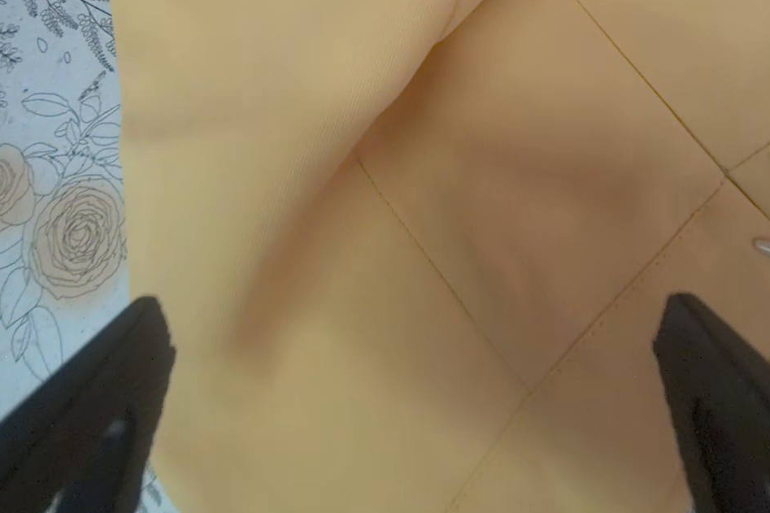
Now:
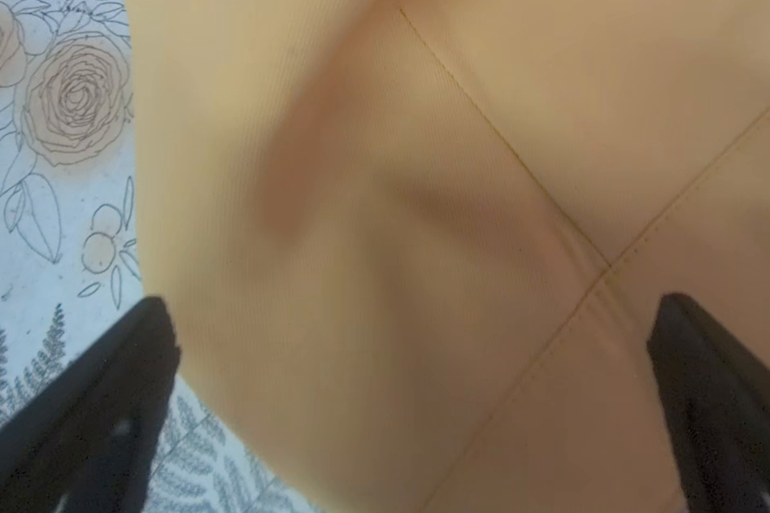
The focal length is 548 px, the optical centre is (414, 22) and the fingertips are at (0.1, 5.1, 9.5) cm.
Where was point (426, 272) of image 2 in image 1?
[380, 395]
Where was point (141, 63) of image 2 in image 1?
[137, 204]
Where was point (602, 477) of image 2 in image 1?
out of view
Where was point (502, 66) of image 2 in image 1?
[444, 213]
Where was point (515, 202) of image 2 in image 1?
[453, 334]
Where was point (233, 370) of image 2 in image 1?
[212, 486]
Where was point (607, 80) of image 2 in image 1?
[529, 227]
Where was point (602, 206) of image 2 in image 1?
[522, 340]
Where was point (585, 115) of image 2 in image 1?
[511, 257]
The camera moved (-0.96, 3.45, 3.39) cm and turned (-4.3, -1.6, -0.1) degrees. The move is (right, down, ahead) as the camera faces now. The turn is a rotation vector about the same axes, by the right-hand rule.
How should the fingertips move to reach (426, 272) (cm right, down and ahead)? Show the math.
Same point in image 1: (380, 395)
Lens distortion: small, but non-square pixels can throw off triangulation
Depth by eye ≈ 14.2 cm
Right of the camera ≈ 0.3 cm
Down from the camera ≈ 6.1 cm
From the fingertips = (right, down, depth) - fingertips = (0.3, 6.1, 14.2) - (0.1, 5.1, 9.5) = (0.2, 1.0, 4.7) cm
If I closed now, would that point be between the fingertips? no
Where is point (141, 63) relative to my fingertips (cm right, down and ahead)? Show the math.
Same point in image 1: (137, 204)
Lens distortion: small, but non-square pixels can throw off triangulation
Depth by eye ≈ 16.9 cm
Right of the camera = (x - centre x) · depth / focal length = (141 - 414) · 16.9 / 548 = -8.4 cm
Down from the camera = (y - centre y) · depth / focal length = (63 - 22) · 16.9 / 548 = 1.3 cm
From the fingertips = (right, down, depth) - fingertips = (-8.4, 1.3, 16.9) - (0.1, 5.1, 9.5) = (-8.5, -3.8, 7.4) cm
If I closed now, would that point be between the fingertips? no
